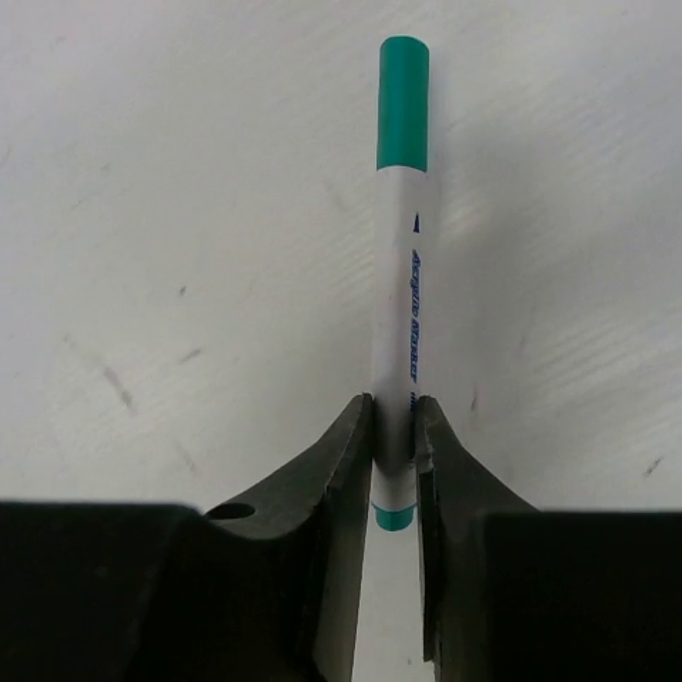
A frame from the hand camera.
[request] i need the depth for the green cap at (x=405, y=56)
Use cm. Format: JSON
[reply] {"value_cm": 13.0}
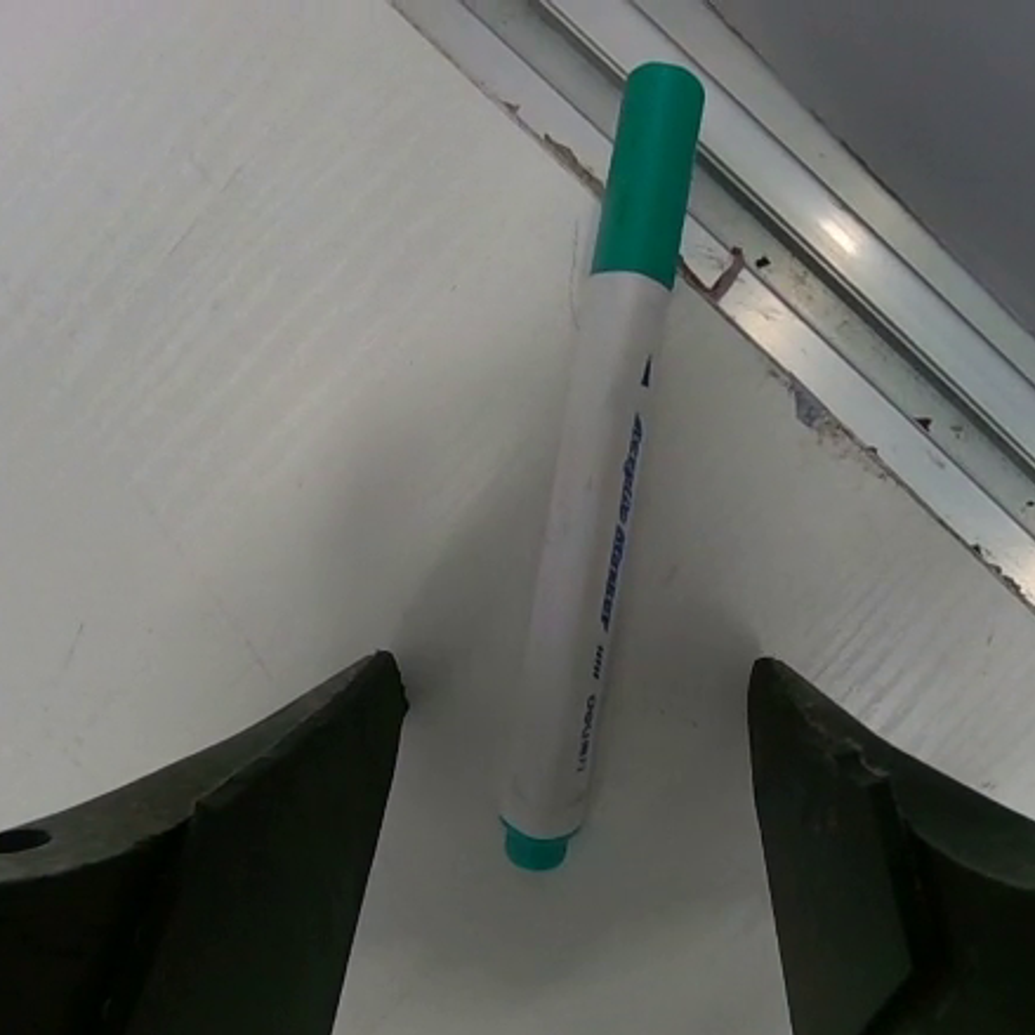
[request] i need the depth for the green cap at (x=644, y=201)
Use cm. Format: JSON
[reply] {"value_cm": 13.6}
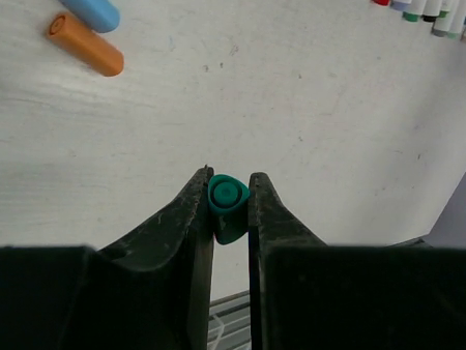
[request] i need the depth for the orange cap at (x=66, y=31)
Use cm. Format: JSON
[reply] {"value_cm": 15.1}
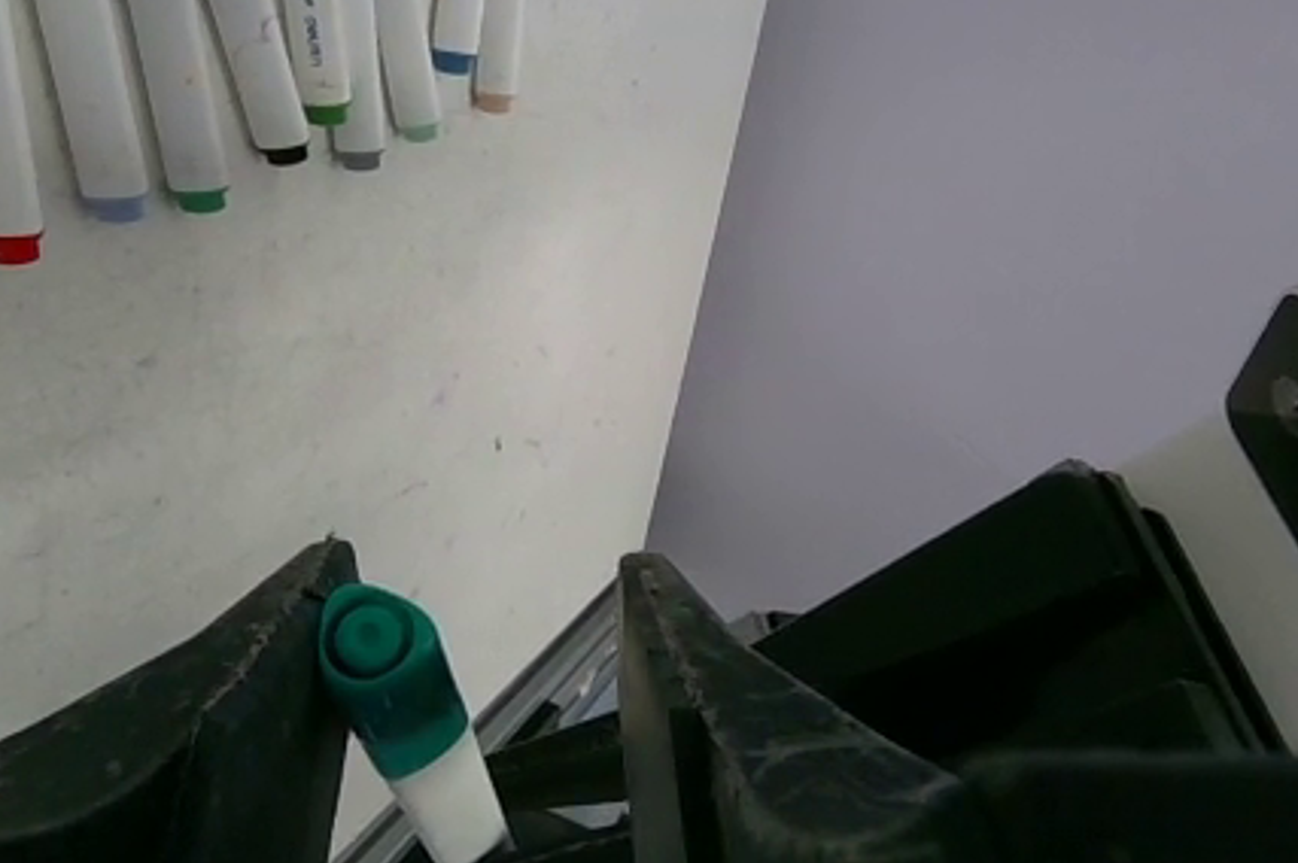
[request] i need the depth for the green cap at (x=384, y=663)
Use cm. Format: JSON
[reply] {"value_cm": 12.7}
